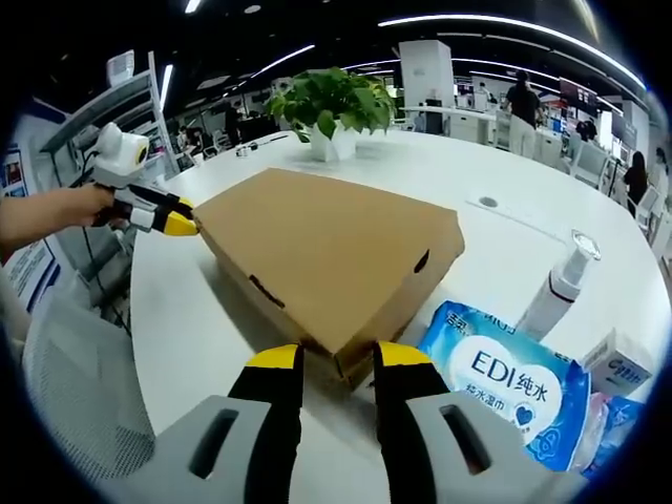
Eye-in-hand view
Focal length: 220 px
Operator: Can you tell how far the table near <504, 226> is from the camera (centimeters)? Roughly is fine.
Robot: 29 centimeters
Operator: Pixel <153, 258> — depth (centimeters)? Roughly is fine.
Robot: 36 centimeters
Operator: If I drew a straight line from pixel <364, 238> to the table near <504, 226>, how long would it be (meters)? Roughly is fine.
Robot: 0.29 meters
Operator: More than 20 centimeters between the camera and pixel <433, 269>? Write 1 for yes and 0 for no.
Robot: 0
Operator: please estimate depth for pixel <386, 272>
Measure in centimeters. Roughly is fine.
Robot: 13 centimeters
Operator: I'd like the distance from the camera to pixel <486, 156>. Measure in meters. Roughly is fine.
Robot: 0.57 meters
